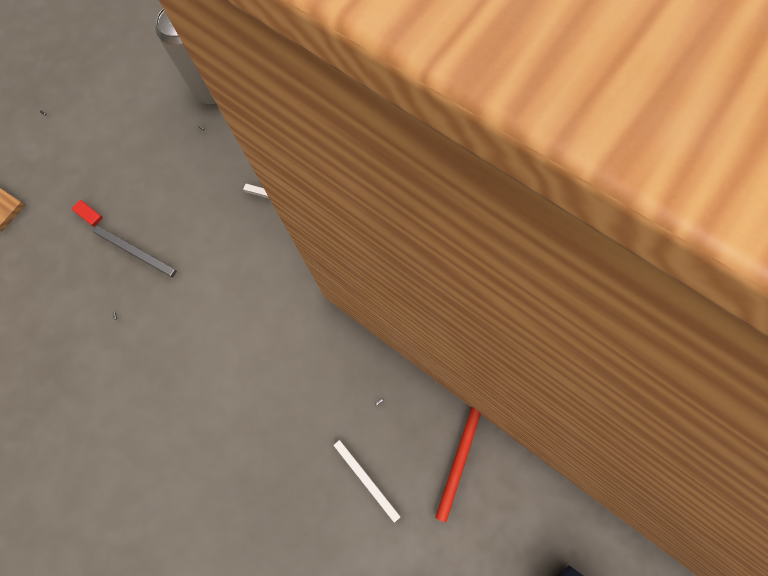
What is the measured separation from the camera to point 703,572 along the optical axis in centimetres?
84.5

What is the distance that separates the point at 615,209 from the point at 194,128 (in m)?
1.236

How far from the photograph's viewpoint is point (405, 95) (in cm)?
22.8

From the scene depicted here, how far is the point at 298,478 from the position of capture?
1.007m

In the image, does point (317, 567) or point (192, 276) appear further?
point (192, 276)

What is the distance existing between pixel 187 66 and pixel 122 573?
1.023m

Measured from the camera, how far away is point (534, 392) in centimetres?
59.8

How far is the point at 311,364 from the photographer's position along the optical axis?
107.1cm

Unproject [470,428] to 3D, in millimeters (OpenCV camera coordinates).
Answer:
(163, 265, 990)

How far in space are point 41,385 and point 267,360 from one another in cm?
47.2

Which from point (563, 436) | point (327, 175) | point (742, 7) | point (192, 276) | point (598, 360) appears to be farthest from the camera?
point (192, 276)

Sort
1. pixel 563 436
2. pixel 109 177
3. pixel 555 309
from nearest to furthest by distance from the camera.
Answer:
1. pixel 555 309
2. pixel 563 436
3. pixel 109 177

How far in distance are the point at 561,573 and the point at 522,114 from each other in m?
0.963

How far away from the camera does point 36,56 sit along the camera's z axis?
1.340 m

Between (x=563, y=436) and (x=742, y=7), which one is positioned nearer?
(x=742, y=7)

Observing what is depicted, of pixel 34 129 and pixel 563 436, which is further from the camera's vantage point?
pixel 34 129

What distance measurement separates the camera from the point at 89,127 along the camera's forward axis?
126.8cm

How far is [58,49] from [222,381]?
0.986m

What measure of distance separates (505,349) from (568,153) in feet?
1.165

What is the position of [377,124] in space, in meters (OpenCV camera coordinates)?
(-0.004, -0.097, 0.312)

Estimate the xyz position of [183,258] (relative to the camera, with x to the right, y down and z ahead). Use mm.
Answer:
(-442, -65, 1154)

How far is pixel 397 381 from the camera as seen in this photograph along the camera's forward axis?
105.3 cm

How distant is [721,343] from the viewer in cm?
26.5
